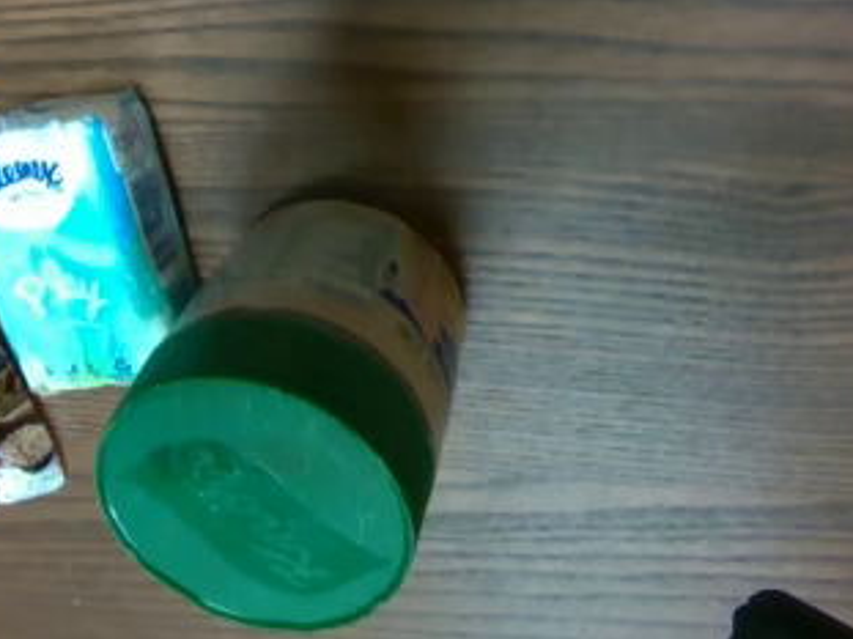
The lid is roughly 6 cm across.
Measured from the camera, the lid is 16 cm away.
Between the small teal pack at 53,176 and the lid at 267,451, the distance is 10 cm.
